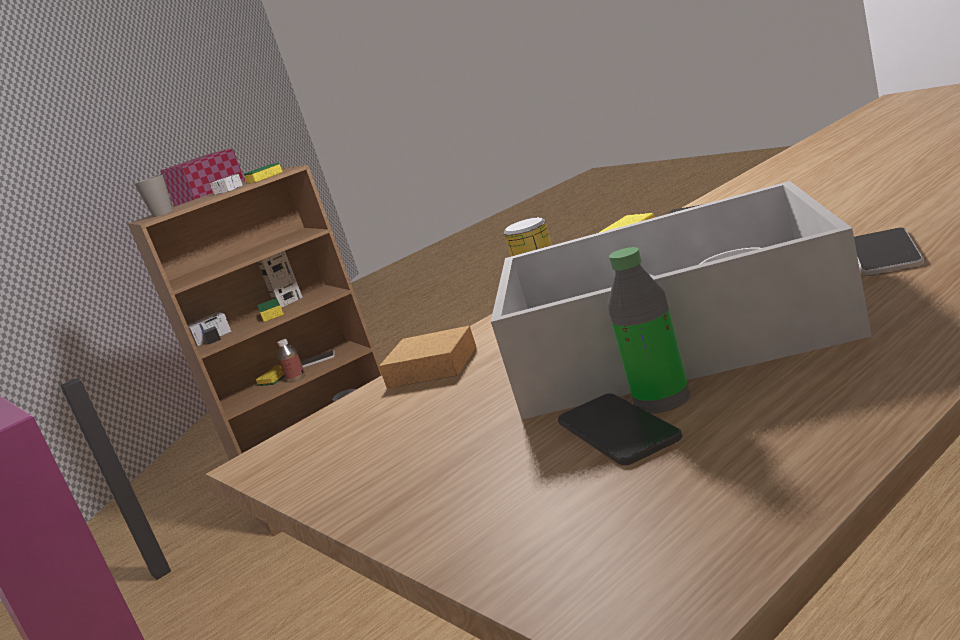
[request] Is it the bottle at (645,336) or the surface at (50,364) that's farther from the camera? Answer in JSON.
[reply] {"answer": "surface at (50,364)"}
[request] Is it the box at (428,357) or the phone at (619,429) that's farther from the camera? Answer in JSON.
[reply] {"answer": "box"}
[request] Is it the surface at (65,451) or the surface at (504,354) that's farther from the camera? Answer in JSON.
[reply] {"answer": "surface at (65,451)"}
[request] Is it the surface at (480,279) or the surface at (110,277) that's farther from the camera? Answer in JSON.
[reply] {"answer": "surface at (480,279)"}
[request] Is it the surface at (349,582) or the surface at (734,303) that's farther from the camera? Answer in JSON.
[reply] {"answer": "surface at (349,582)"}
